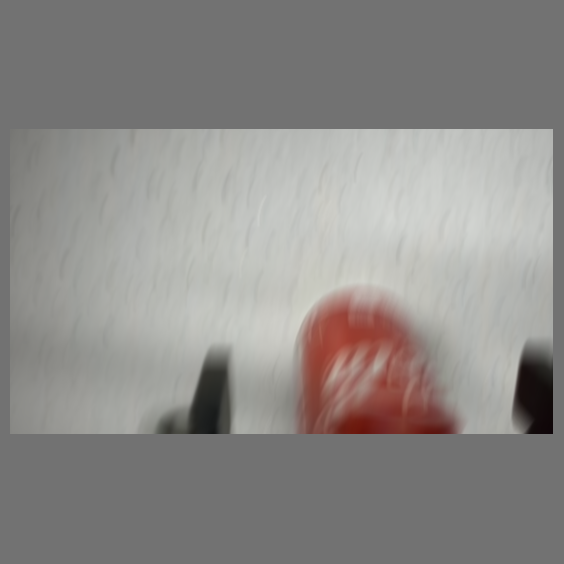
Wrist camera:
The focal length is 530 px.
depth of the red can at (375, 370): 7.0 inches.
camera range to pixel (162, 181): 9.0 inches.
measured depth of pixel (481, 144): 8.7 inches.
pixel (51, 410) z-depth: 10.6 inches.
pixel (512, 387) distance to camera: 10.3 inches.
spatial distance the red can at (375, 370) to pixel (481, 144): 4.3 inches.
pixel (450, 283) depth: 9.6 inches.
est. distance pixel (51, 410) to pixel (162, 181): 5.3 inches.
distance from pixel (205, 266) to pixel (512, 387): 6.3 inches.
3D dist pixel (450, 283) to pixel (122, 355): 6.3 inches.
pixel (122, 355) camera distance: 10.2 inches.
